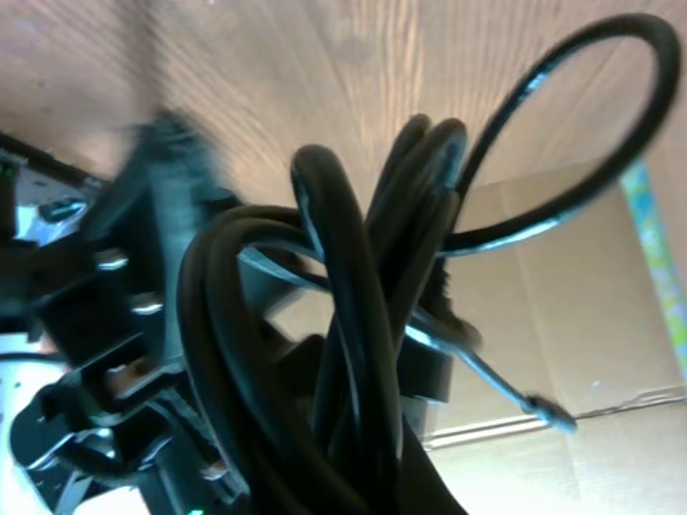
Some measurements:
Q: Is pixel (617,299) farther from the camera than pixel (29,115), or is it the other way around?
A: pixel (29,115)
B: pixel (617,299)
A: B
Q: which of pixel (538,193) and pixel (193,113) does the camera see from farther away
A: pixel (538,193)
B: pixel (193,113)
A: A
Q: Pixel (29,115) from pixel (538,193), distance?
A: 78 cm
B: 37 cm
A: A
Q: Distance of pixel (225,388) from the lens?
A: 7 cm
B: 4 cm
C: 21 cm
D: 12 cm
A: A
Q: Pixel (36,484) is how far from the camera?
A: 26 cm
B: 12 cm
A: A
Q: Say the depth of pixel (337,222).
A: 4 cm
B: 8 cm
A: B
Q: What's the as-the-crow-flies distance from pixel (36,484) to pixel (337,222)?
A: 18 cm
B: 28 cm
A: B
